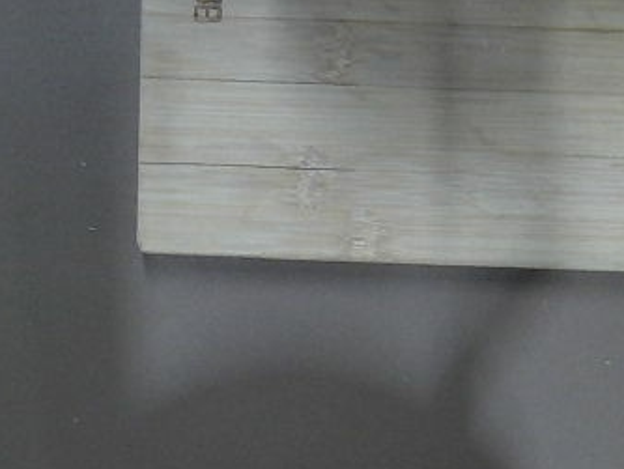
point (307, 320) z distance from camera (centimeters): 34.0
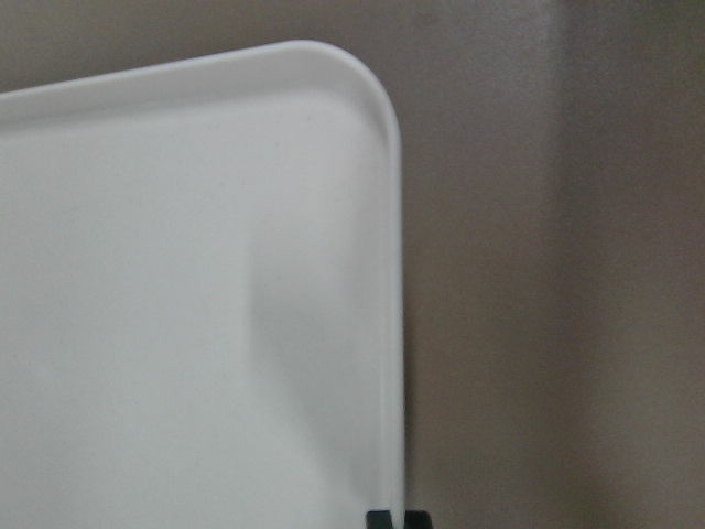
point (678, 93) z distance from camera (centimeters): 23.6
